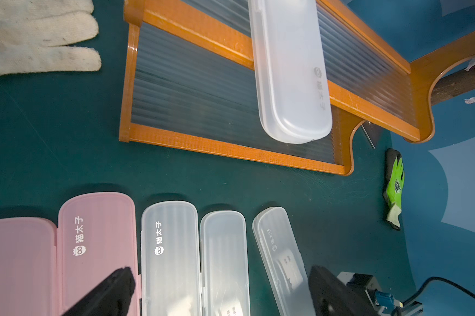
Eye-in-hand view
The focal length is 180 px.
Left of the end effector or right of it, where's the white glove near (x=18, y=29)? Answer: left
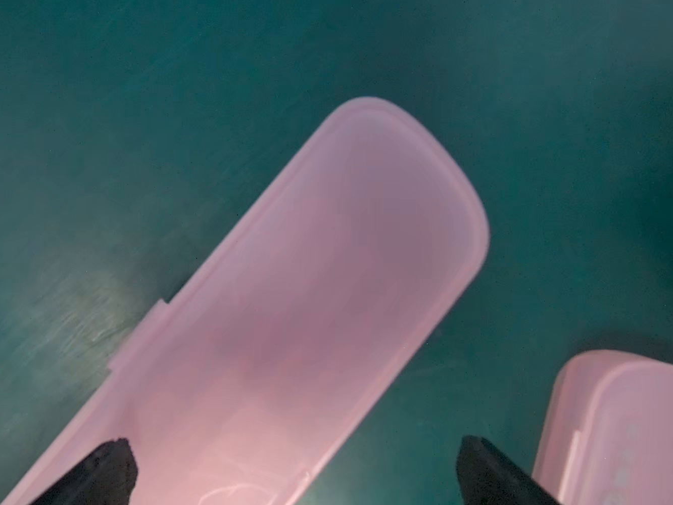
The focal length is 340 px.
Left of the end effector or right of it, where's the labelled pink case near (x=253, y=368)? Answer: left
